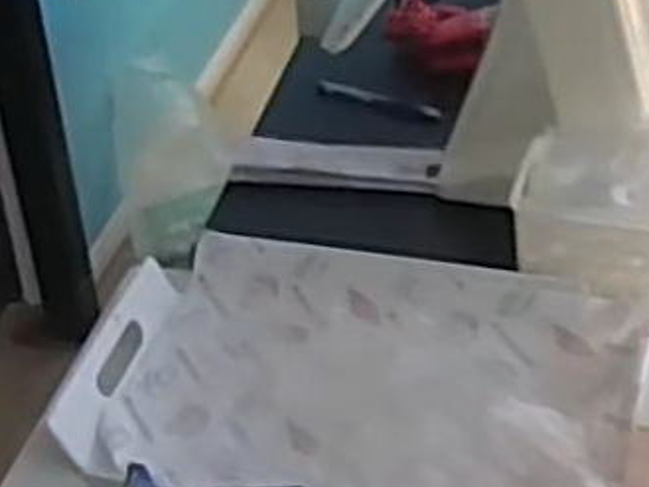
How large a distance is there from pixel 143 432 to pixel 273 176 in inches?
12.21

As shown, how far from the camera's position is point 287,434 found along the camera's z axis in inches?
34.40

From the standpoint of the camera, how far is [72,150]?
2164 millimetres

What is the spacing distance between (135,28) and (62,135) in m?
0.305

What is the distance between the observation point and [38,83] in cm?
204.5

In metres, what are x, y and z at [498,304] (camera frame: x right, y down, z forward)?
(0.130, 0.046, 0.956)

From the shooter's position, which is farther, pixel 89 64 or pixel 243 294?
pixel 89 64

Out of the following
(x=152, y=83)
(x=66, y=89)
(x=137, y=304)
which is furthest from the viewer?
(x=152, y=83)

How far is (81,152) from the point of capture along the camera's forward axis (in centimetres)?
219.9

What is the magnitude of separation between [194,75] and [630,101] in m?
1.722

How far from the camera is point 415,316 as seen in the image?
963 mm

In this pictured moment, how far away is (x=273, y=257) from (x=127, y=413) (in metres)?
0.185

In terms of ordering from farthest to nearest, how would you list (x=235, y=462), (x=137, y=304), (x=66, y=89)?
(x=66, y=89) > (x=137, y=304) > (x=235, y=462)

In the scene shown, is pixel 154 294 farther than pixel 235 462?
Yes

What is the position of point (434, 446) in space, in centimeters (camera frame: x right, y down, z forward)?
(7.4, 13.7, 84.4)

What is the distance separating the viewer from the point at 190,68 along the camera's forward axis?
101.25 inches

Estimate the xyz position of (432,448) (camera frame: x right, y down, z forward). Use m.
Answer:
(0.073, 0.138, 0.844)

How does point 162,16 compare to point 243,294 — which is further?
point 162,16

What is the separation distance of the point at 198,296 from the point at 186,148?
5.331 ft

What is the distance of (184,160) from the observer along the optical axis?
2592 millimetres

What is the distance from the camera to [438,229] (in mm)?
1054

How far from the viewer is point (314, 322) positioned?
0.954m

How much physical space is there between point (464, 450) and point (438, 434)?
0.023m
